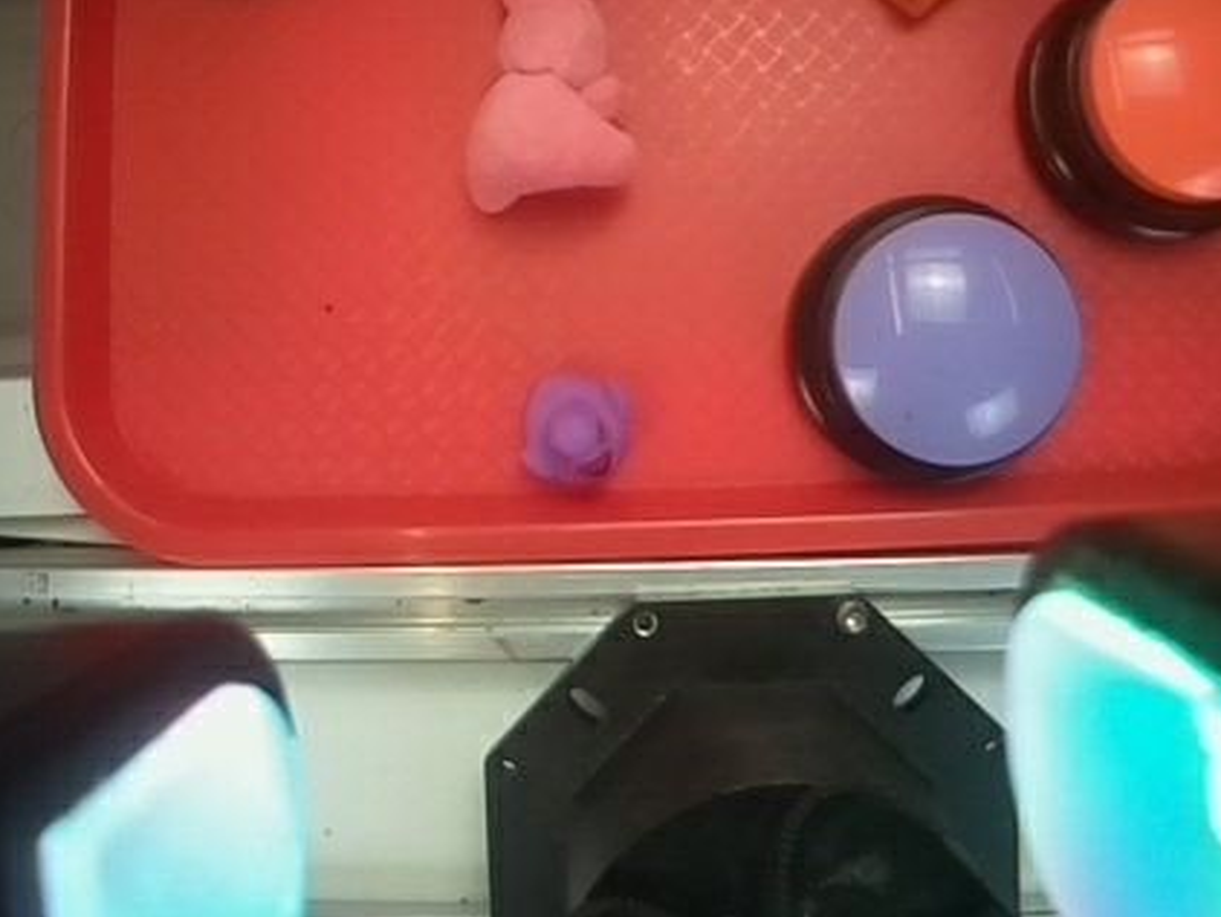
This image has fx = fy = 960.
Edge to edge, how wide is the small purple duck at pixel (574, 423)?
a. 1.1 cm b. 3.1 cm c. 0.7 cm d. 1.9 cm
b. 3.1 cm
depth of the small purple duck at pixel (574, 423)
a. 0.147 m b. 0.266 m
b. 0.266 m
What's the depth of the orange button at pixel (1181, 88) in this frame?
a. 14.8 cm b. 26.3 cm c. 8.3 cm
b. 26.3 cm
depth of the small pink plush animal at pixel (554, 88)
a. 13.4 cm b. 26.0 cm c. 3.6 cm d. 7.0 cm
b. 26.0 cm
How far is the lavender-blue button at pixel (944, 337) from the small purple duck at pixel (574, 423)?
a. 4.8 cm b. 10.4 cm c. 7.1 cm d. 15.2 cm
b. 10.4 cm
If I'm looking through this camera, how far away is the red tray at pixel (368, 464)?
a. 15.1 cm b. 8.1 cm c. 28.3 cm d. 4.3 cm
c. 28.3 cm
